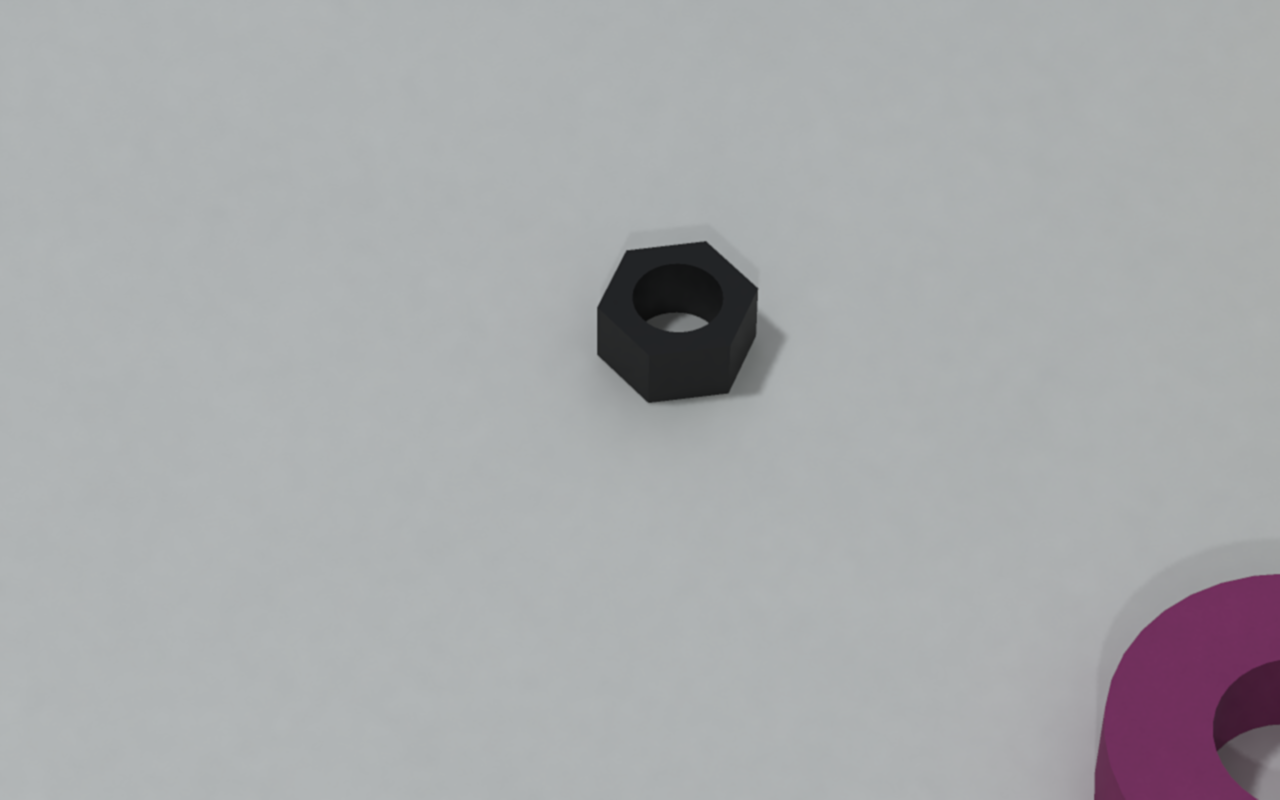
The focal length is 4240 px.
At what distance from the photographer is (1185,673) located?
27.87 inches

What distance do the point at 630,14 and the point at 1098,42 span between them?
92 mm

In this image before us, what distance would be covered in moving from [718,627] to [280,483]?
0.275ft

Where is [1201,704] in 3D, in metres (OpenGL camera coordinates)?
(0.093, -0.051, -0.704)

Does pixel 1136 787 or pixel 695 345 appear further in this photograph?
pixel 695 345

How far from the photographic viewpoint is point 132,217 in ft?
2.617

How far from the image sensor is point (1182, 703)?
70.4cm

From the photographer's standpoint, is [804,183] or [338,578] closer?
[338,578]

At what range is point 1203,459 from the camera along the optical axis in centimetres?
76.2

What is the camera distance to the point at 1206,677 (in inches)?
27.85

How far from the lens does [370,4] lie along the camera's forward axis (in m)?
0.835

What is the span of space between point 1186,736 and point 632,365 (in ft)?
0.423

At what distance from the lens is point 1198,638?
0.713 metres

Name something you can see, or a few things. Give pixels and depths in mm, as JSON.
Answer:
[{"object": "nut", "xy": [677, 290], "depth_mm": 779}]

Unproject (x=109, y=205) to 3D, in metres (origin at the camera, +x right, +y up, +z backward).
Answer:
(-0.100, 0.037, -0.800)

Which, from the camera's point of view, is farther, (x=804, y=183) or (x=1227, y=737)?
(x=804, y=183)

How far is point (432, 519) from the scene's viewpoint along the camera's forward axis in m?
0.752
